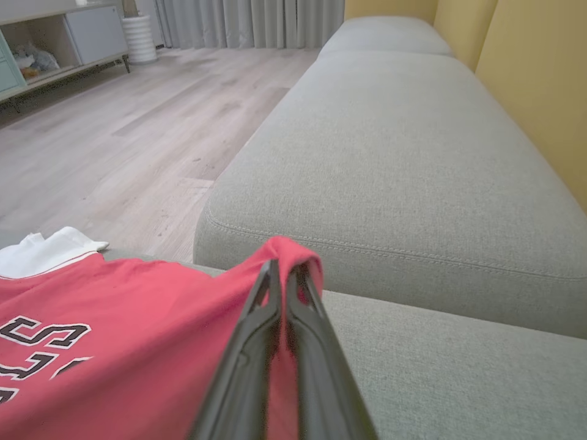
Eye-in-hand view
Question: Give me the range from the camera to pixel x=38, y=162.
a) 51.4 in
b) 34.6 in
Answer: a) 51.4 in

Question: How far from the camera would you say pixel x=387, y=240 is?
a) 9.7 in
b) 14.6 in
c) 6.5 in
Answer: b) 14.6 in

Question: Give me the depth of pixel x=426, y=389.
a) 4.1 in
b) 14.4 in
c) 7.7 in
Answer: c) 7.7 in

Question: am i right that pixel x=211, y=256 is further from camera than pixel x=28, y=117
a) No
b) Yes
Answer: a) No

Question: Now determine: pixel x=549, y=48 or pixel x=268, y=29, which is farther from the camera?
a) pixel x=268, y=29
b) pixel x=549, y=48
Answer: a) pixel x=268, y=29

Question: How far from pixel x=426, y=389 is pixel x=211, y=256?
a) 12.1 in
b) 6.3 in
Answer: a) 12.1 in

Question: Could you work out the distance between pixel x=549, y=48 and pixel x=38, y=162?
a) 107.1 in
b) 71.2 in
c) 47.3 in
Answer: b) 71.2 in

